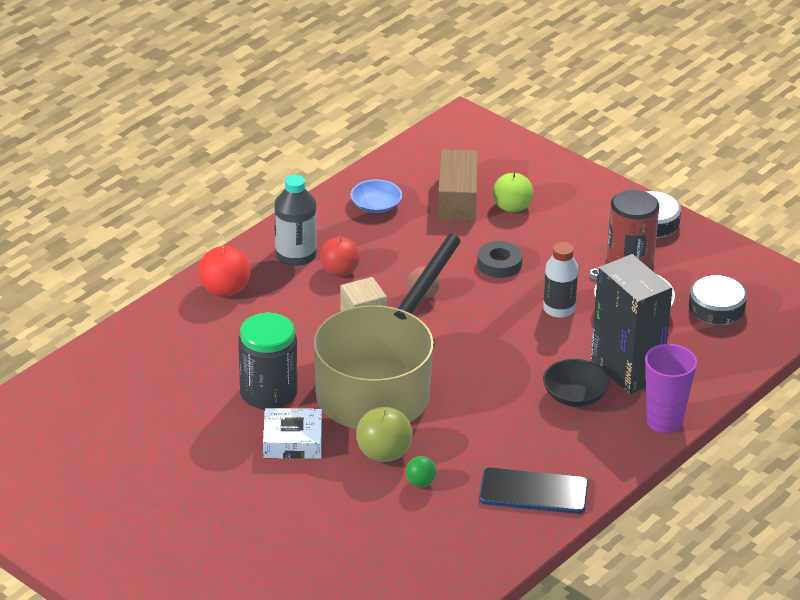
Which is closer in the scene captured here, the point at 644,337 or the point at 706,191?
the point at 644,337

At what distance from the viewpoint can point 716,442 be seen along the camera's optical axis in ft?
14.976

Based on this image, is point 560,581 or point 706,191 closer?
point 560,581

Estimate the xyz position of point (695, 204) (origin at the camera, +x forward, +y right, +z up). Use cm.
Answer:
(513.2, 59.0, 19.1)

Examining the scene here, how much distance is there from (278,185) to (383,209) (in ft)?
3.793

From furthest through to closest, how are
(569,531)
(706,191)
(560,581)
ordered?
(706,191) > (560,581) > (569,531)

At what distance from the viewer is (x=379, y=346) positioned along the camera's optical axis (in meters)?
3.756

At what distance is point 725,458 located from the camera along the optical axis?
453.1cm

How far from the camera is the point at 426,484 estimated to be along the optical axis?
11.593ft

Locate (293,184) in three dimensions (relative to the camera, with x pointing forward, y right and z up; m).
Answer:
(3.876, -0.161, 0.174)

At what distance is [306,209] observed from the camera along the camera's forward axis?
12.761 feet

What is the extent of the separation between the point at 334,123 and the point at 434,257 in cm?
160.4

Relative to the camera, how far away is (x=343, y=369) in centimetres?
374.3

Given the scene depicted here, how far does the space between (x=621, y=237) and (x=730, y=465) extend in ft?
2.510

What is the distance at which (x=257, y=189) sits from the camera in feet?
16.898

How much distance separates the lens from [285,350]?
3.618 m

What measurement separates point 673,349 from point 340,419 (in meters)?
0.481
